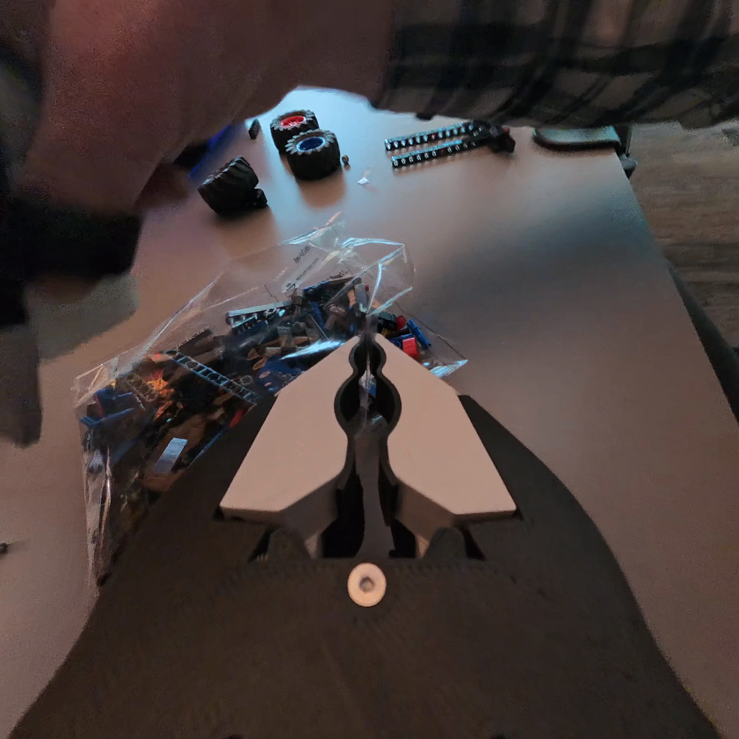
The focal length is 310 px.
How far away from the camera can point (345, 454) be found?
0.250 feet

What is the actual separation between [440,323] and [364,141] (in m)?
0.279

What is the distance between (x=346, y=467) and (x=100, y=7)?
0.132 meters

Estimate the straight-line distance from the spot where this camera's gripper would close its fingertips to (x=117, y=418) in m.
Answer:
0.157

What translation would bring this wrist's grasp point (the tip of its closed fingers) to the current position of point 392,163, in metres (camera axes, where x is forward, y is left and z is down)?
(0.165, -0.024, -0.195)

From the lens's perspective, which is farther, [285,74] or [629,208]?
[629,208]

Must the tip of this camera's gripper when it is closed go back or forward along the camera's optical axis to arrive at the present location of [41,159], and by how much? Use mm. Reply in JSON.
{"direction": "back", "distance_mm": 69}

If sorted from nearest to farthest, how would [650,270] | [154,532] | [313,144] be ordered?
1. [154,532]
2. [650,270]
3. [313,144]

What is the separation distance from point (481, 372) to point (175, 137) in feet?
0.573

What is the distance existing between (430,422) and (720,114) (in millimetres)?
273

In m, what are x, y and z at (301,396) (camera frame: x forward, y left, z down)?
(0.095, 0.021, 0.008)

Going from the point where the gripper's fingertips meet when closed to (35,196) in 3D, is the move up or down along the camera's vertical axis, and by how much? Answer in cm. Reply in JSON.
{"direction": "up", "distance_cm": 3.2}

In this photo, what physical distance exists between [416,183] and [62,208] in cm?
28.2

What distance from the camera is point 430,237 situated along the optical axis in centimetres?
25.5

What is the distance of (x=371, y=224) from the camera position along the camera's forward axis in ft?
0.904

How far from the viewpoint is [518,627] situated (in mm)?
45

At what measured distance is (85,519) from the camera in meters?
0.172

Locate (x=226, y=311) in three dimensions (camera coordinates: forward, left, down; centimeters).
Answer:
(22.1, 10.2, -4.1)

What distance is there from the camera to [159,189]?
1.033 ft

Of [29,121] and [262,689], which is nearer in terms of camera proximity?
[262,689]

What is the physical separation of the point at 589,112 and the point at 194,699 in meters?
0.267

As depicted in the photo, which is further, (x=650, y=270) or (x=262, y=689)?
(x=650, y=270)

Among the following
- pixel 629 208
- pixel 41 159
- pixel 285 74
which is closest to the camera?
pixel 41 159

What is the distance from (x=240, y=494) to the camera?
67mm

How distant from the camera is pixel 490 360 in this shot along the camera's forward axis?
0.619ft

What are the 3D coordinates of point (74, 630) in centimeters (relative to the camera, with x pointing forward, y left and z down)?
(14.6, 13.9, 12.2)

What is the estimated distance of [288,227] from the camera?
0.290 meters
